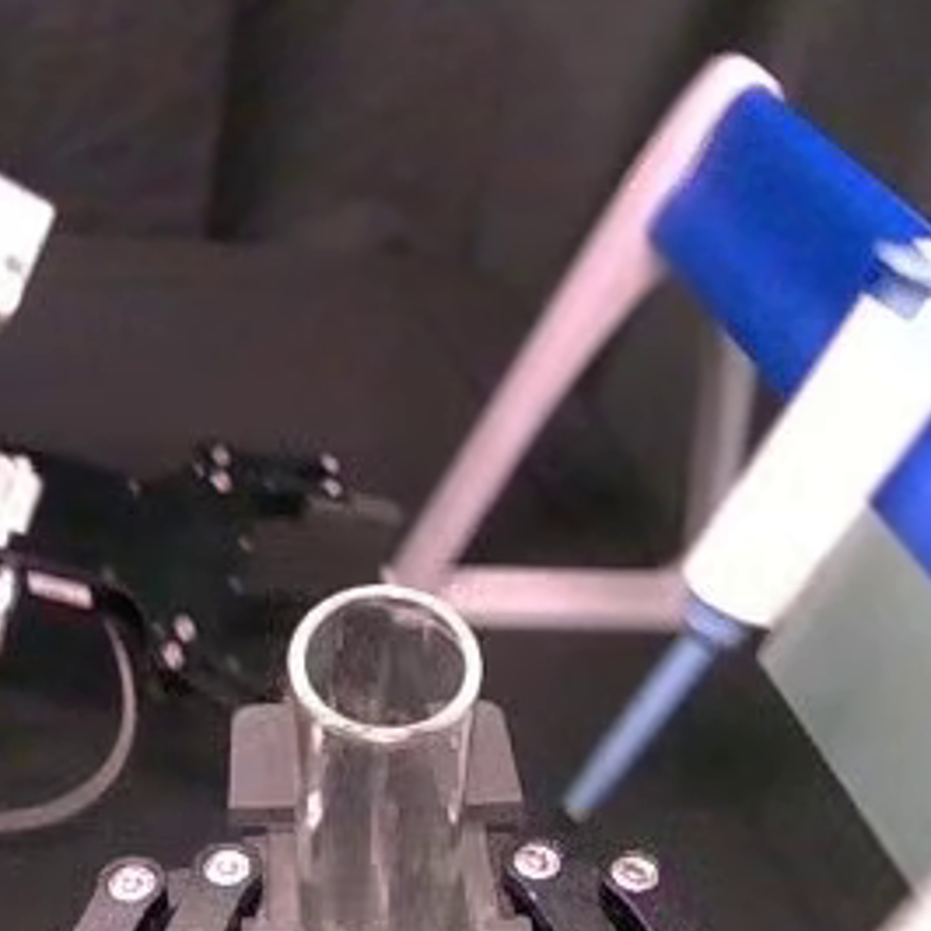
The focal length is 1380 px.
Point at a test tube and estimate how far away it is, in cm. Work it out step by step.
Pixel: (386, 670)
Endpoints: (299, 806), (460, 806)
Apparent size = 460 - 299 = 161 px
Physical size ≈ 1.8 cm
Distance from the camera = focal length · physical size / apparent size = 1380 · 1.8 / 161 = 15.4 cm
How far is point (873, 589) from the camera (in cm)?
98.0
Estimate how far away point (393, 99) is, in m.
0.89
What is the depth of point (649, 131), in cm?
90.3
